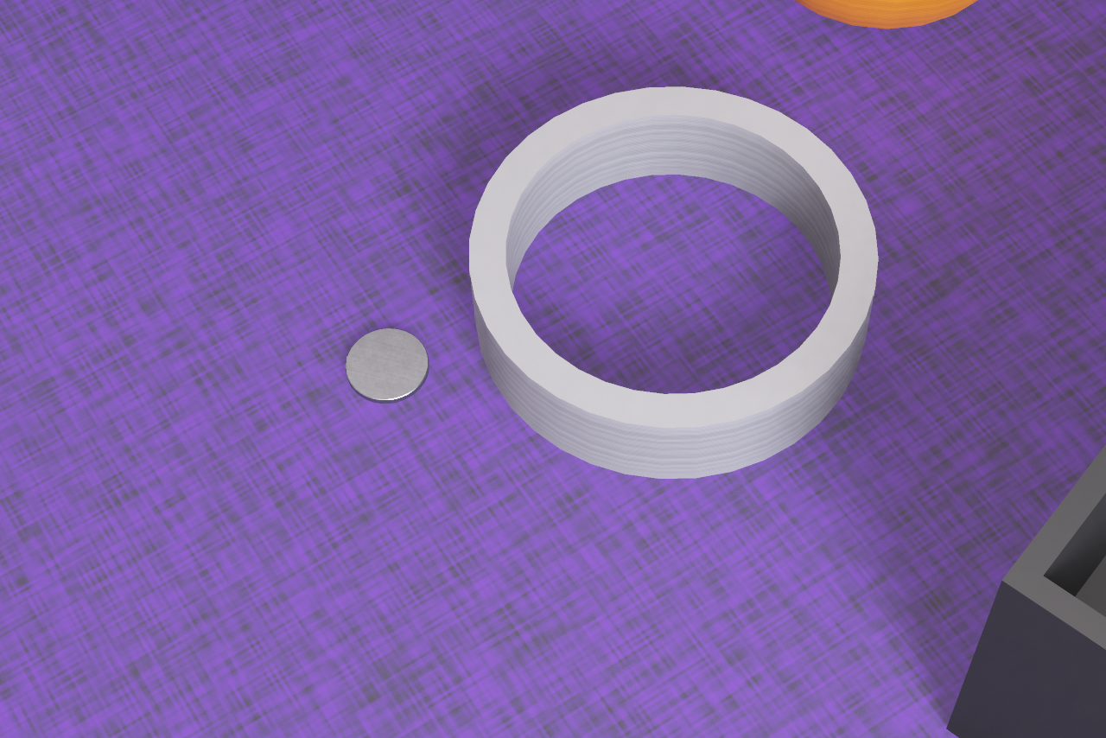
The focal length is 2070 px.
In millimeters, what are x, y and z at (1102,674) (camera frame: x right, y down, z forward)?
(98, 55, 371)

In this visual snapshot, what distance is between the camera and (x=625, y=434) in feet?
1.481

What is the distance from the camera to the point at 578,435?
0.461 meters

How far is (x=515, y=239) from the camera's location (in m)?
0.486

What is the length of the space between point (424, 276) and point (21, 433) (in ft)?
0.331

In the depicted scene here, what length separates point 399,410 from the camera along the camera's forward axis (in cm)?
47.8

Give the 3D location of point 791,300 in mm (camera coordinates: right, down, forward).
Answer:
(57, -16, 490)

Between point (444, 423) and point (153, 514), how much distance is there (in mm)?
69

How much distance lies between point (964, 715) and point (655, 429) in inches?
3.47

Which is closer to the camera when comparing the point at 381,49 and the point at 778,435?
the point at 778,435

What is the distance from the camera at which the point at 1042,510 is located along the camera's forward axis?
0.460m

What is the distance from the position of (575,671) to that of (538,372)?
2.57 inches

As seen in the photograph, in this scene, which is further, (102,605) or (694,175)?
(694,175)

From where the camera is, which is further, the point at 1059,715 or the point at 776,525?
the point at 776,525

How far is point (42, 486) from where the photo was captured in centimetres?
47.1

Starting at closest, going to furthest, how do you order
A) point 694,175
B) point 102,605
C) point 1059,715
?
1. point 1059,715
2. point 102,605
3. point 694,175

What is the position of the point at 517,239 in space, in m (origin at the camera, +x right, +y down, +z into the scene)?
(-0.008, -0.030, 0.487)

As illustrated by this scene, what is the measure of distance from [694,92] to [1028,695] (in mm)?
170

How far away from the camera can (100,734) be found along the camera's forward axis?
0.440 m

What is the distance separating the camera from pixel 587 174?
1.642ft

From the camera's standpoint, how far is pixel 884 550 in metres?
0.456

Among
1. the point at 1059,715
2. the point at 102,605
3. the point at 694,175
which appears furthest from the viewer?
the point at 694,175

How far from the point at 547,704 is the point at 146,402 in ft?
0.395
